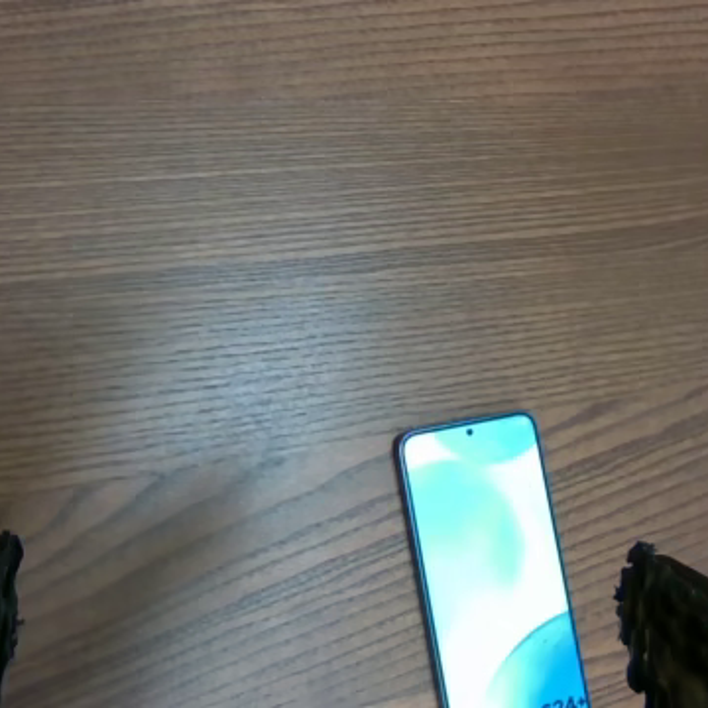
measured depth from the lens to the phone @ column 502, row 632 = 0.306 m.
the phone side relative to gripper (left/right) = Right.
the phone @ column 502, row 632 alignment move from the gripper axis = Right by 0.085 m, down by 0.182 m.
